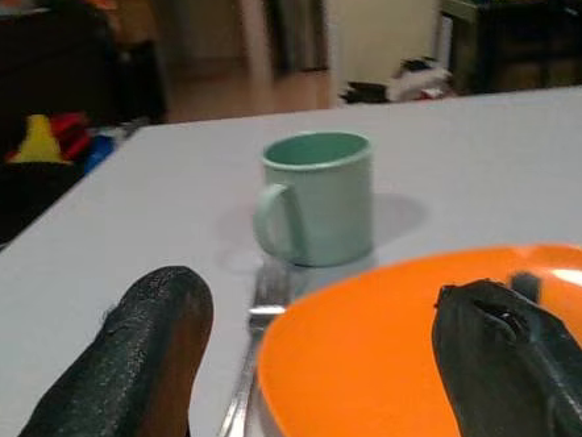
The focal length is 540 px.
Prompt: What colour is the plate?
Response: The plate is orange.

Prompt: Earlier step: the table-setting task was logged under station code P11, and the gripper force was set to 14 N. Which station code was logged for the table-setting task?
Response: Station code P11.

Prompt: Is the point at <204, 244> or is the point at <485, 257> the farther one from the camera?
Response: The point at <204, 244>.

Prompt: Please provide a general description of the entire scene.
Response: A pale green mug, a fork and an orange plate are arranged on a white tabletop. Two dark gripper fingers extend into the view from the bottom edge. The background is blurred and contains assorted items, including something yellow, red and blue on the left.

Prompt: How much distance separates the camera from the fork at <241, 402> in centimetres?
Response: 26.2 cm.

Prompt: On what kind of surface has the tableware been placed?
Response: A white tabletop.

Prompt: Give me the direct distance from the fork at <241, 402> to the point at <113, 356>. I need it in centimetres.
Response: 20.9 cm.

